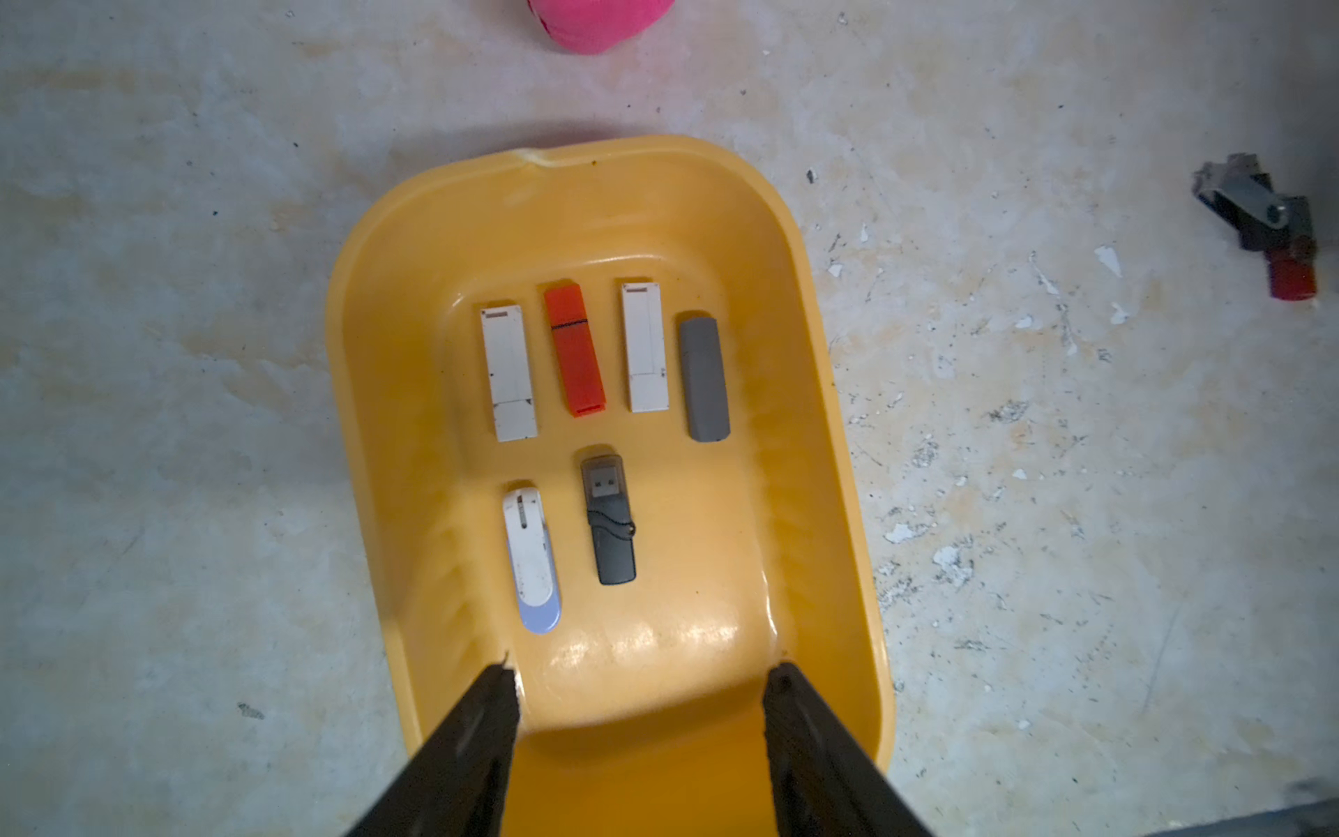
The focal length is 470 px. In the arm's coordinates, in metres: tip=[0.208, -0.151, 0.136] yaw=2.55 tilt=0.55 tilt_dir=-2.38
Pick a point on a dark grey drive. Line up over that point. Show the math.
Dark grey drive: at (610, 528)
Spot straight below the gripper: (617, 557)
Gap right in the image: about -0.003 m
Gap up in the image: about 0.012 m
Image right, in the arm's axes = (cos(yaw), sin(yaw)) = (cos(2.55), sin(2.55)) = (-0.830, 0.558)
Image up, in the arm's axes = (-sin(yaw), cos(yaw)) = (-0.558, -0.830)
Move = gap right * image right + gap up * image up = -0.003 * (-0.830, 0.558) + 0.012 * (-0.558, -0.830) = (-0.004, -0.012) m
Target = tip + move = (0.208, -0.151) + (-0.004, -0.012) = (0.204, -0.163) m
Distance to move = sqrt((-0.004)^2 + (-0.012)^2) = 0.013 m
Already lined up (within 0.02 m)? 0.013 < 0.02, so yes
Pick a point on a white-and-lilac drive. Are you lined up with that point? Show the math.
White-and-lilac drive: at (530, 557)
Spot straight below the gripper: (617, 557)
Gap right in the image: about -0.038 m
Gap up in the image: about 0.001 m
Image right, in the arm's axes = (cos(yaw), sin(yaw)) = (cos(2.55), sin(2.55)) = (-0.830, 0.558)
Image up, in the arm's axes = (-sin(yaw), cos(yaw)) = (-0.558, -0.830)
Move = gap right * image right + gap up * image up = -0.038 * (-0.830, 0.558) + 0.001 * (-0.558, -0.830) = (0.031, -0.022) m
Target = tip + move = (0.208, -0.151) + (0.031, -0.022) = (0.239, -0.173) m
Distance to move = sqrt(0.031^2 + (-0.022)^2) = 0.038 m
Lined up (within 0.02 m)? 0.038 >= 0.02, so no
